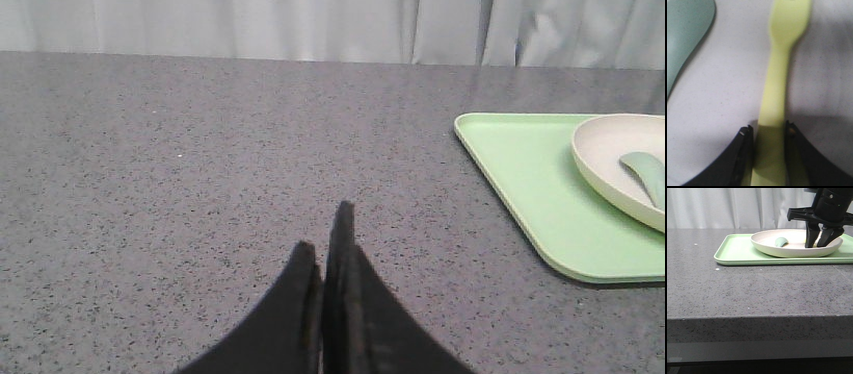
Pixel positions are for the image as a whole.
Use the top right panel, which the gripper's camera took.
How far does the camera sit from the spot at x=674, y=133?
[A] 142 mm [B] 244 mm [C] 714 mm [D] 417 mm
[A] 142 mm
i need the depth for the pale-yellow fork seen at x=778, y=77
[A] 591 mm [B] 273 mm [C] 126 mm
[C] 126 mm
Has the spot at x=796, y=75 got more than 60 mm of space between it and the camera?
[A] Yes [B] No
[A] Yes
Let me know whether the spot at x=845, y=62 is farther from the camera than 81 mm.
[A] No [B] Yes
[B] Yes
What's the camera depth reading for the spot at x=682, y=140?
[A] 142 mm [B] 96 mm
[A] 142 mm
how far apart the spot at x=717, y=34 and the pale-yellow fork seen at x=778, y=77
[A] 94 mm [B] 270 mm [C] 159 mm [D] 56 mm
[D] 56 mm
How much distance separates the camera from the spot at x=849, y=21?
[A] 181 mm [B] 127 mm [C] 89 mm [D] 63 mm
[B] 127 mm
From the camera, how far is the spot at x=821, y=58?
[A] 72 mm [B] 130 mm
[B] 130 mm
